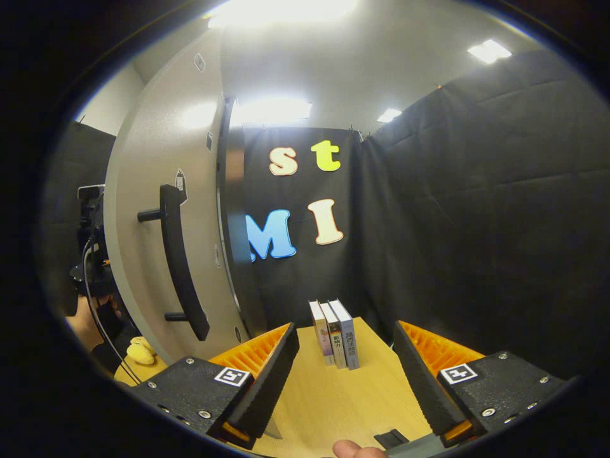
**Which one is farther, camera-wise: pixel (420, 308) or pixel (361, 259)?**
pixel (361, 259)

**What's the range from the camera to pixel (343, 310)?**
51.4 centimetres

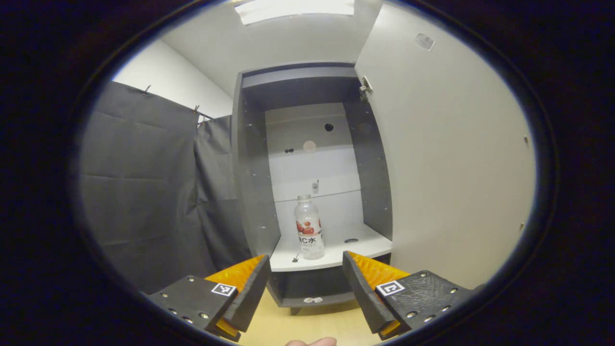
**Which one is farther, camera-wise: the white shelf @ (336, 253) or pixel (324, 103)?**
pixel (324, 103)

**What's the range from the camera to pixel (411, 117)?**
22.1 centimetres

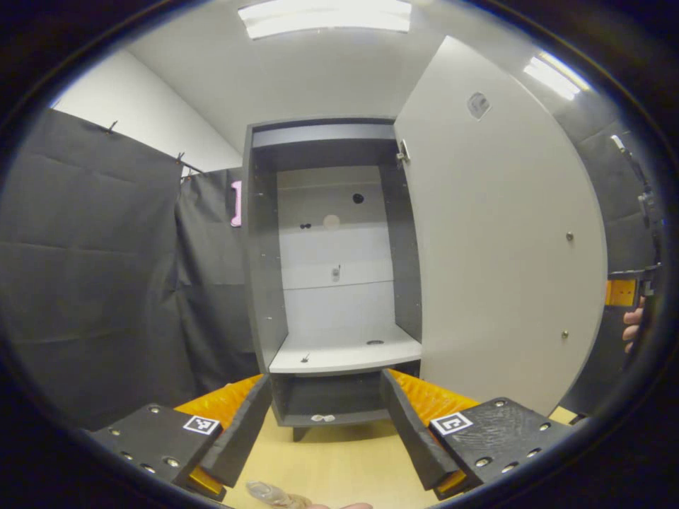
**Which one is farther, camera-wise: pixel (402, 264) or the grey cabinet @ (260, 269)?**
pixel (402, 264)

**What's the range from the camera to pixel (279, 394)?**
46.1 centimetres

